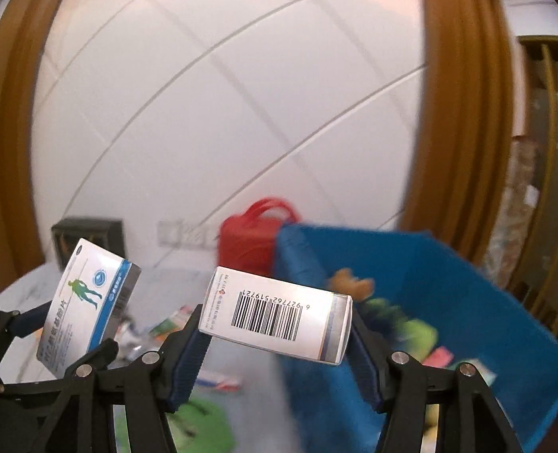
- Estimate depth: point [377, 162]. Give it in millimeters. No need to be exact. Just the number.
= 752
- Which is the closer of the two, point [431, 92] or point [225, 424]?
= point [225, 424]
- Tell me the distance from the viewpoint to point [480, 234]. Give it in millimeters. No need to be exact. Just the number.
= 750
- Need the farther of point [353, 394] and point [147, 301] from the camera.
= point [147, 301]
